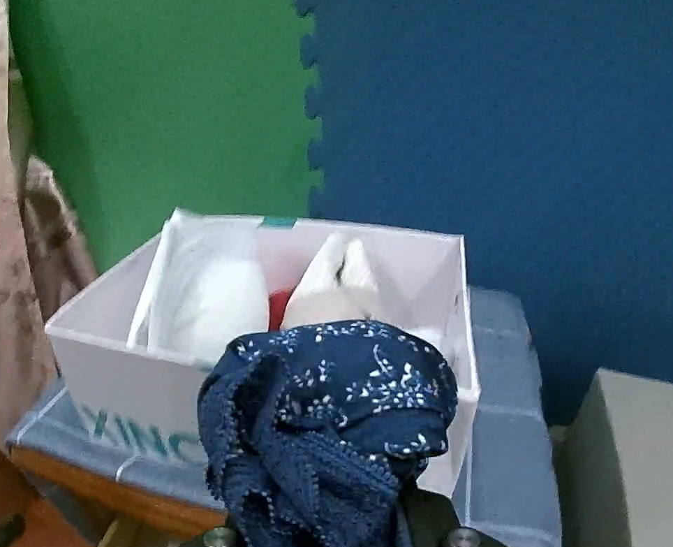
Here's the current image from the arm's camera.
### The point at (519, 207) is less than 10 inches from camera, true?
no

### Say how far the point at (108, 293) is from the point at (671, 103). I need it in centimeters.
63 centimeters

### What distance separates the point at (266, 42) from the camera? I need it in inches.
21 inches

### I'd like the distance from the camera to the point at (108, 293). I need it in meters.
0.32 meters

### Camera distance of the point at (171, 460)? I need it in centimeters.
28 centimeters

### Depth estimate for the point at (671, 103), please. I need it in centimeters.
37 centimeters

